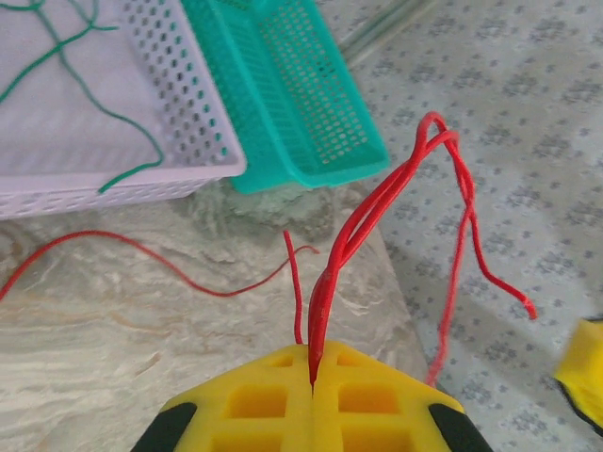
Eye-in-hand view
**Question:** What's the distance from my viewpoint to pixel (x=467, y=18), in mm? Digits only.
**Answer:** 649

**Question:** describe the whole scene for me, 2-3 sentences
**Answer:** A yellow gripper is holding a bent red cable above a marbled surface, with another red cable lying on it. A lilac basket with green cable inside sits at the upper left, next to an empty teal one. The floor on the right has a grey floral pattern, and part of a yellow object shows at the right edge.

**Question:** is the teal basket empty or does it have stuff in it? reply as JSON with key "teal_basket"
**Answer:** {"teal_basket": "empty"}

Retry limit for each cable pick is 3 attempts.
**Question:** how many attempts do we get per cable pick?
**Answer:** You get 3 attempts per cable pick.

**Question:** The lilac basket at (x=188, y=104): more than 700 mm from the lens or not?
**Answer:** no

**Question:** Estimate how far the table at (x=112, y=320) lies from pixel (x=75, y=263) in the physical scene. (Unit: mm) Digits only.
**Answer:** 50

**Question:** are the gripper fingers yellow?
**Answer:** Yes, the gripper fingers are yellow.

